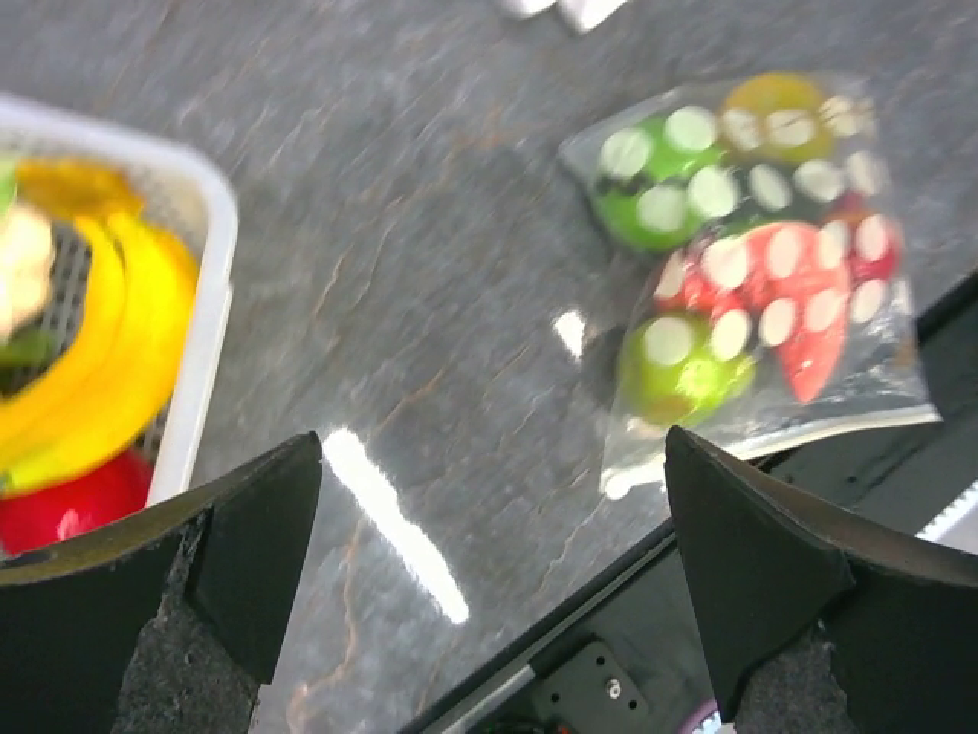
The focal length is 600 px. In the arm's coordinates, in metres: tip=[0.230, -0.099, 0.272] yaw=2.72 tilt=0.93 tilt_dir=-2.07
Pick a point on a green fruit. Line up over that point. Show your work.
Green fruit: at (674, 381)
Where the gripper would land: (452, 413)
Gap right in the image ≈ 0.129 m
Gap up in the image ≈ 0.021 m
Image right, in the arm's axes = (cos(yaw), sin(yaw)) = (cos(2.72), sin(2.72)) = (-0.912, 0.409)
Image up, in the arm's axes = (-sin(yaw), cos(yaw)) = (-0.409, -0.912)
Move = gap right × image right + gap up × image up = 0.129 × (-0.912, 0.409) + 0.021 × (-0.409, -0.912) = (-0.126, 0.034) m
New position = tip + move = (0.230, -0.099) + (-0.126, 0.034) = (0.104, -0.065) m
Distance to move = √((-0.126)² + 0.034²) = 0.131 m
Lined up before the move (within 0.02 m)? 0.131 ≥ 0.02, so no
